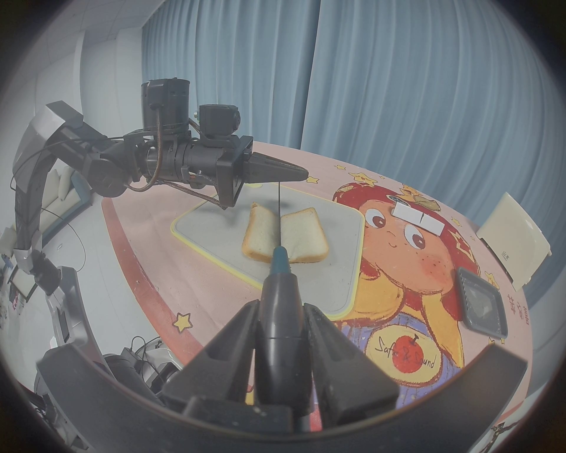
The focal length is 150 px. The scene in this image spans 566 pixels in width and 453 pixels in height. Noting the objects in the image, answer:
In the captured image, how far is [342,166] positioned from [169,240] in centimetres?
47.9

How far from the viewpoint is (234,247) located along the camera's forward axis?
0.179 metres

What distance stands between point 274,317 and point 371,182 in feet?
1.420

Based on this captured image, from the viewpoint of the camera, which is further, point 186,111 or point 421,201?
point 421,201

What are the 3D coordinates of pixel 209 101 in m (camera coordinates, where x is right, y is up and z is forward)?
(-0.717, 1.219, 1.144)

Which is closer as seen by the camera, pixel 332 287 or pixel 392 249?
pixel 332 287

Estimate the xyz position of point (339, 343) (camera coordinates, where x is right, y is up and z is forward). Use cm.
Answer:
(2.4, -4.9, 5.2)

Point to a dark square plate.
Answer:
(482, 301)

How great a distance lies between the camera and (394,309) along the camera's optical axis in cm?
13.2

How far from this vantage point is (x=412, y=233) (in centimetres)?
23.0

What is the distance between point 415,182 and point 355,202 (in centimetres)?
83.1

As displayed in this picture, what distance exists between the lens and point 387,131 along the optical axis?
686 mm

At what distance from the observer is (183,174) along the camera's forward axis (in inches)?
5.69

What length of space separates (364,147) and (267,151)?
26.70 inches

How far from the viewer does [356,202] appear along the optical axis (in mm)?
287

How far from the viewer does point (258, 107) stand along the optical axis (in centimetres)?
98.6

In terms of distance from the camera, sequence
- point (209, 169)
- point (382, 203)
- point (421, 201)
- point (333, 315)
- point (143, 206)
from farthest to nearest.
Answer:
point (421, 201) → point (382, 203) → point (143, 206) → point (209, 169) → point (333, 315)

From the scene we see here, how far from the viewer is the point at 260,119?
1.041 meters
